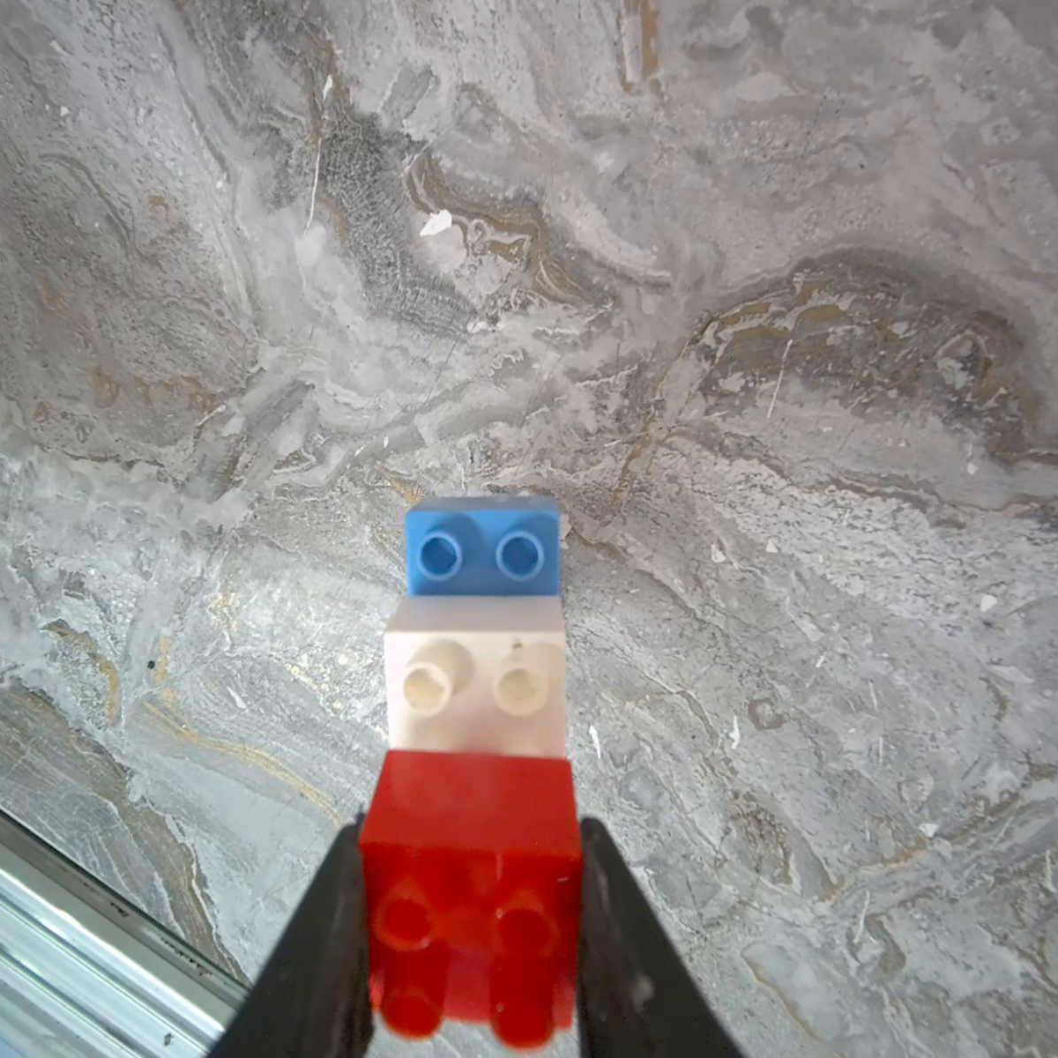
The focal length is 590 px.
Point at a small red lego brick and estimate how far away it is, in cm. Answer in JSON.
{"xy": [470, 831], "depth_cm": 8.5}
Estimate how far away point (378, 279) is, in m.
0.230
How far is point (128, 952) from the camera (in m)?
0.301
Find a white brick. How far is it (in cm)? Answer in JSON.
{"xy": [476, 651], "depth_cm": 10.2}
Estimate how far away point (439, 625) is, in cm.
10.4
